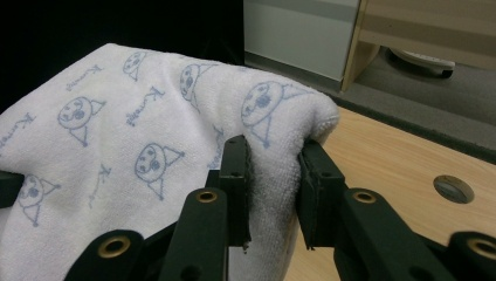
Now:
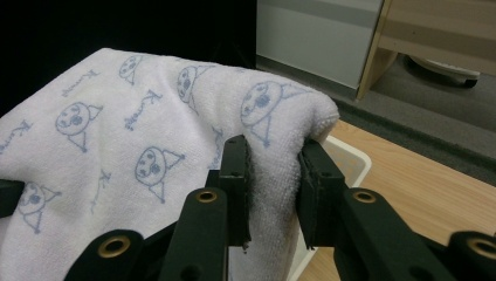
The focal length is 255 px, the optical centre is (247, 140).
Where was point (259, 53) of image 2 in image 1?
[247, 49]
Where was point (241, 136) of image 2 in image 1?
moved
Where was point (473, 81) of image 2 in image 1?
[449, 71]
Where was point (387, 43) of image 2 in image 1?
[367, 37]
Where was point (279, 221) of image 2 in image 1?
moved
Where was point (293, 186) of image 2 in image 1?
moved
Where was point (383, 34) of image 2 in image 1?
[362, 28]
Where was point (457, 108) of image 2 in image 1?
[435, 97]
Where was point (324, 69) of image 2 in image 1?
[310, 63]
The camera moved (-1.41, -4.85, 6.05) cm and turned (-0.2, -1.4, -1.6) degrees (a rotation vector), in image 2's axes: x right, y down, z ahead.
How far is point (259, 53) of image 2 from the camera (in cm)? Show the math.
Match in image 1: (247, 49)
Lens distortion: small
With the camera's turn undone = (247, 49) rotated by (0.2, 1.4, 1.6) degrees = (256, 48)
Disparity in y = 48 - 53 = -5 px, too small to triangulate
Estimated depth: about 168.8 cm
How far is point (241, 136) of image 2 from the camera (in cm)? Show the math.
Match in image 1: it moved, so can't triangulate
Estimated depth: about 10.1 cm
